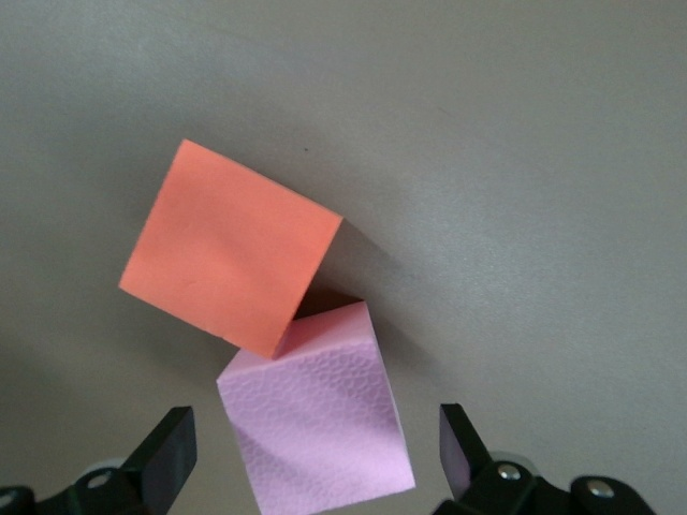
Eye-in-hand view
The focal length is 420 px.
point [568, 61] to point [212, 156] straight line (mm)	171
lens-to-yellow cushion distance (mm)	Not in this picture.
